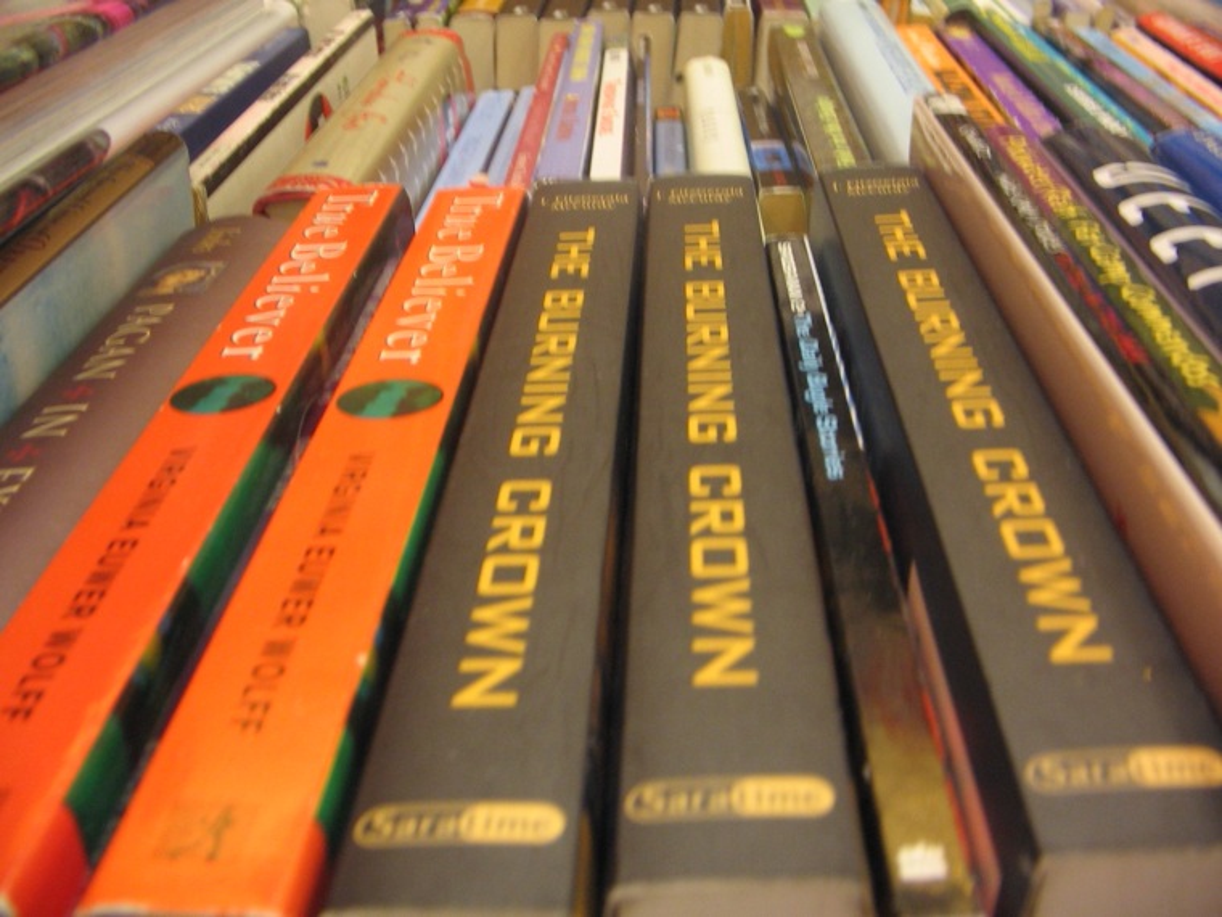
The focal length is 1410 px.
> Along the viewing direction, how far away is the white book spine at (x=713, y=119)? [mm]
roughly 533 millimeters
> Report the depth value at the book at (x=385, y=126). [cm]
roughly 51.2 centimeters
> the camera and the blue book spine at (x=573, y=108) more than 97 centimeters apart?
no
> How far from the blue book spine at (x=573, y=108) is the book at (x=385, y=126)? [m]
roughly 0.076 meters
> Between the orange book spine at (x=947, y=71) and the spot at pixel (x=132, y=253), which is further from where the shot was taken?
the orange book spine at (x=947, y=71)
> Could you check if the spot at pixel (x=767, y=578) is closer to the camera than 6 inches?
no
